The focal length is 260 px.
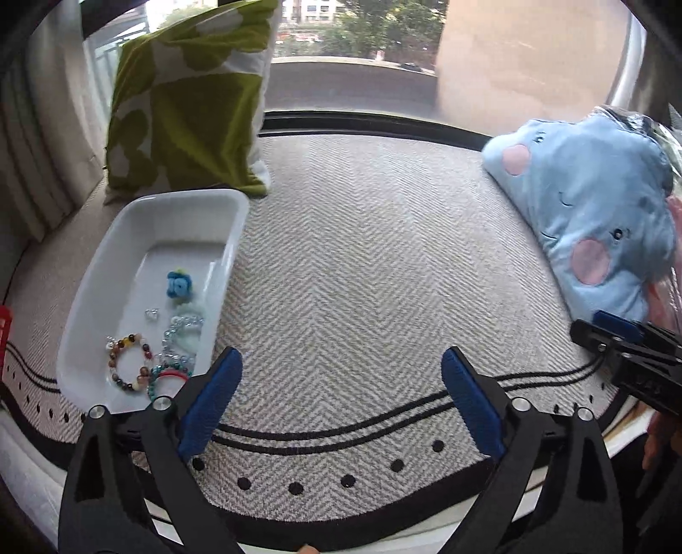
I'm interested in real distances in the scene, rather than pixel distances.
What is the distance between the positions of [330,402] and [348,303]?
11.3 cm

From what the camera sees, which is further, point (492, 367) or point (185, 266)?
point (185, 266)

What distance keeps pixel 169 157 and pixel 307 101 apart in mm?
350

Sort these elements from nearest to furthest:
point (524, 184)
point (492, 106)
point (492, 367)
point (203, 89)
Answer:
point (492, 367)
point (203, 89)
point (524, 184)
point (492, 106)

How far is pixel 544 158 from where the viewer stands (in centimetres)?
32.4

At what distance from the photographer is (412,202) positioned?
40.7 centimetres

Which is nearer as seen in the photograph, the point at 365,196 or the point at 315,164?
the point at 365,196

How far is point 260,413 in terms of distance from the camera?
22.5 cm

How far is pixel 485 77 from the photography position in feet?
1.489

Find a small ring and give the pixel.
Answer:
(152, 314)

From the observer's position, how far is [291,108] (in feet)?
1.711

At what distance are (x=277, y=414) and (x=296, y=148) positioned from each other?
468mm

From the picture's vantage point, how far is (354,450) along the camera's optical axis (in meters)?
0.211

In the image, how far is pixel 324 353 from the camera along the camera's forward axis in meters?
0.265

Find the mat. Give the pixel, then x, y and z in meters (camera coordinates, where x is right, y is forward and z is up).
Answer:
(362,264), at (0.029, 0.330, 0.016)

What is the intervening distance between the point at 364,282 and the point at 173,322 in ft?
0.770

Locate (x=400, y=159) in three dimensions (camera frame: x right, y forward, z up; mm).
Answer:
(121, 481, 238)

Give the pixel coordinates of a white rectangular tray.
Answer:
(107, 273)

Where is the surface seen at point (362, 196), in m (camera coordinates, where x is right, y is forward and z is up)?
(0.036, 0.404, 0.130)

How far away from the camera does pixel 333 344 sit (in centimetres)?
27.0
